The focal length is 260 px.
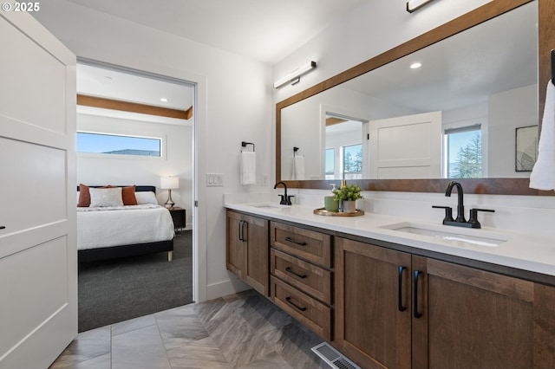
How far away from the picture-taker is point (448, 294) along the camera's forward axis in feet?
3.11

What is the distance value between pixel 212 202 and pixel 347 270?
62.1 inches

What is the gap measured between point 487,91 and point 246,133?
1.98 m

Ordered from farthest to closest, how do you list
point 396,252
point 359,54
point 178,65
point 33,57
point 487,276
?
1. point 178,65
2. point 359,54
3. point 33,57
4. point 396,252
5. point 487,276

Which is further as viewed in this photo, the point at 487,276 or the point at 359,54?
the point at 359,54

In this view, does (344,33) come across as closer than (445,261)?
No

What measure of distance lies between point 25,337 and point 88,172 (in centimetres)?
464

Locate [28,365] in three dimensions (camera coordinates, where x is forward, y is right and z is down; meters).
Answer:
(1.40, -1.35, 0.98)

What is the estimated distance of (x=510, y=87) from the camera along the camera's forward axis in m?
1.25

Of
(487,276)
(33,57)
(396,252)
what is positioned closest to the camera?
(487,276)

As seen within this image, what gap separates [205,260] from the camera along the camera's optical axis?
8.11 ft

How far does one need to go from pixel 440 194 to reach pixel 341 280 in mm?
782

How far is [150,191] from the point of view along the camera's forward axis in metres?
5.52

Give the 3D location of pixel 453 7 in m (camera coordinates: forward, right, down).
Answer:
(1.43, 0.97, -0.98)

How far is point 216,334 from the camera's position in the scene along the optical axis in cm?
190

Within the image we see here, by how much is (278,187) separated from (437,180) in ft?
5.13

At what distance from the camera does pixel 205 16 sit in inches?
81.9

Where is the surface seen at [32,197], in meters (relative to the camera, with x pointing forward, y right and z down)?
(1.47, -1.39, 0.08)

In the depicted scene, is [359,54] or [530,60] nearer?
[530,60]

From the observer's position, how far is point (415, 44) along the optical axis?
5.24 feet

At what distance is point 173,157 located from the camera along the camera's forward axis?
6031 millimetres

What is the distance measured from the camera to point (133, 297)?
8.21ft

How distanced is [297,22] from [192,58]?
101cm
